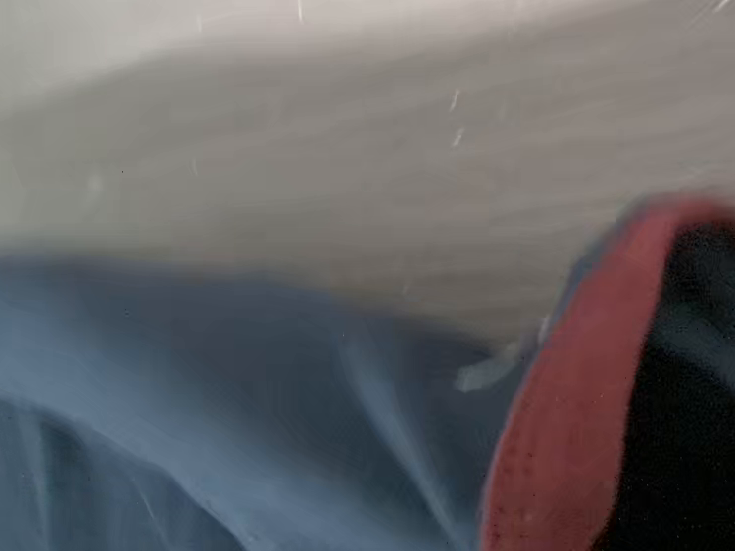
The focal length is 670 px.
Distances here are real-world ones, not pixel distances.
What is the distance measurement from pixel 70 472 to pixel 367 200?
0.233m

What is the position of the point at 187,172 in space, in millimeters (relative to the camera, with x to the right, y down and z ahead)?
(-88, -52, 374)

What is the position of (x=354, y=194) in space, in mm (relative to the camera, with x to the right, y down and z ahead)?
(-3, -34, 298)

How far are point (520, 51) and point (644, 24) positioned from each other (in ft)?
0.157

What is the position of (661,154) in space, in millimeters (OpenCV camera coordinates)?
(97, -37, 204)

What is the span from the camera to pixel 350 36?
0.960 ft

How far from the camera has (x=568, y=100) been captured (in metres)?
0.225

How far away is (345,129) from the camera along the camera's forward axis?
0.299 meters

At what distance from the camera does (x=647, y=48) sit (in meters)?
0.204

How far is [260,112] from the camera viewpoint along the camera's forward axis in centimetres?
33.3

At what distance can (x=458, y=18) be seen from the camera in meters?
0.254

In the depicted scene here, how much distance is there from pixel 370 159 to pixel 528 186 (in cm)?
7.8

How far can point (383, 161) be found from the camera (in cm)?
28.5

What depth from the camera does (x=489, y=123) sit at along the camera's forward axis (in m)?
0.248

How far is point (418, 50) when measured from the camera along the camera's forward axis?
26.8 cm
